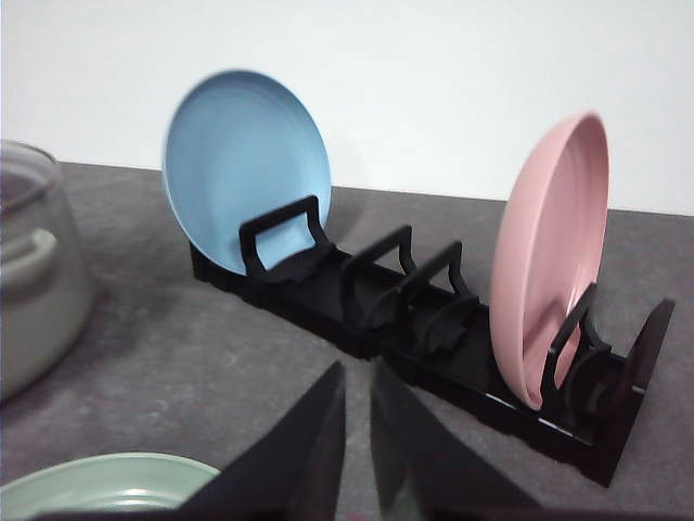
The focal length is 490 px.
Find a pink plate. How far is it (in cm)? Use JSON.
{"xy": [548, 254], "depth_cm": 37.7}
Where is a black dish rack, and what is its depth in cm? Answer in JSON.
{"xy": [372, 309], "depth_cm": 41.4}
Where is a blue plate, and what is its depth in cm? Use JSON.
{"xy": [244, 154], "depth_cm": 48.8}
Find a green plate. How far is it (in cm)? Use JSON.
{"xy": [128, 480], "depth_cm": 27.6}
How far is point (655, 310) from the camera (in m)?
0.347
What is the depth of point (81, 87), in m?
0.752
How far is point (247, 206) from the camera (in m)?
0.494
